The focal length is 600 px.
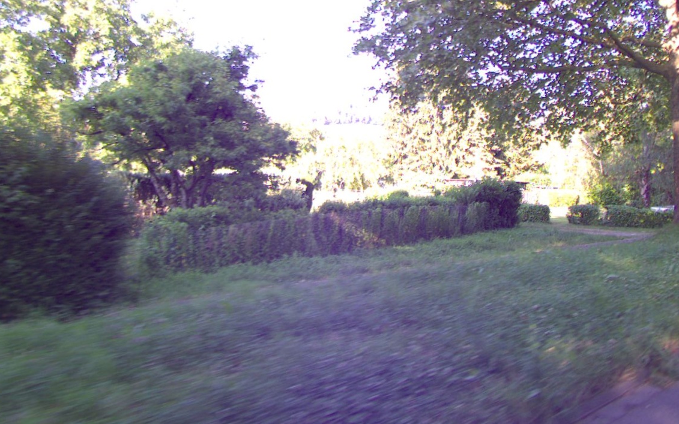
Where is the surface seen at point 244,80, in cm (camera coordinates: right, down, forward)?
(-338, -450, 2089)

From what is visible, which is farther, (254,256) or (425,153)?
(425,153)

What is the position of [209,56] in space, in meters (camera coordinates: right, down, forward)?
(-3.98, -4.60, 17.84)

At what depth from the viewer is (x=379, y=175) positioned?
5837cm

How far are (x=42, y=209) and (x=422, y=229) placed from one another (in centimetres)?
1698

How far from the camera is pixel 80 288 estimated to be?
9.41 meters

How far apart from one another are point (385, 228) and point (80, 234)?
1369 centimetres

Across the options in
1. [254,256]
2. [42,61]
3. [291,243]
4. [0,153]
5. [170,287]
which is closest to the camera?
[0,153]

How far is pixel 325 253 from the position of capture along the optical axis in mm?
18885

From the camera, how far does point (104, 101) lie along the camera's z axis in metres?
19.7

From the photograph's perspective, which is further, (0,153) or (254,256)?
(254,256)

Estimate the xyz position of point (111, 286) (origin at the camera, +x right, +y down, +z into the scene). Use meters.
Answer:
(-3.79, 1.19, 9.78)

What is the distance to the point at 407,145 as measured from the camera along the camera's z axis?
71.2 metres

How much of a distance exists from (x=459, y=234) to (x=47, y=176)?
18786 millimetres

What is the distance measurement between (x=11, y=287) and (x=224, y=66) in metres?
10.5

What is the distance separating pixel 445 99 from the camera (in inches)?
858

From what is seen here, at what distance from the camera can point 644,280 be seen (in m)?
7.31

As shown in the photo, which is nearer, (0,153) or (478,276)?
(478,276)

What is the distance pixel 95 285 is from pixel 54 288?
2.05 feet

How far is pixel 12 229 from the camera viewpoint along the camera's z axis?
8887 mm

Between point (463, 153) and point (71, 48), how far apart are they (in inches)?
1814

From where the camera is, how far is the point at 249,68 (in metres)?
20.5

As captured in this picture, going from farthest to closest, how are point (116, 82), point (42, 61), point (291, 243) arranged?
1. point (42, 61)
2. point (116, 82)
3. point (291, 243)
